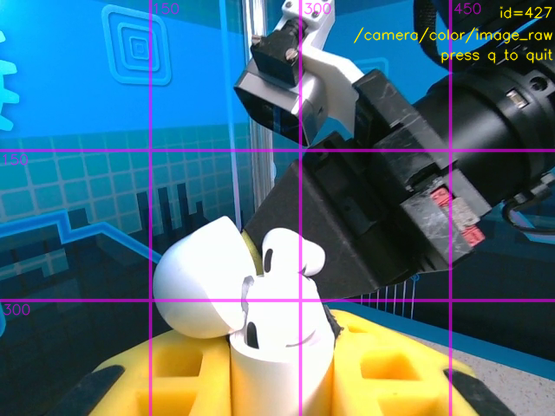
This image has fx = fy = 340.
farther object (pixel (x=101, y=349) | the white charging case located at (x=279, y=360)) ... Pixel (x=101, y=349).
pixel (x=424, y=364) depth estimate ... 65 mm.
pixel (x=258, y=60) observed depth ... 153 mm.
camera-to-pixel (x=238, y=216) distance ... 797 mm.
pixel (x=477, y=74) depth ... 131 mm.
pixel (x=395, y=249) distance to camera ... 127 mm.
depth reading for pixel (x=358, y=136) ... 133 mm.
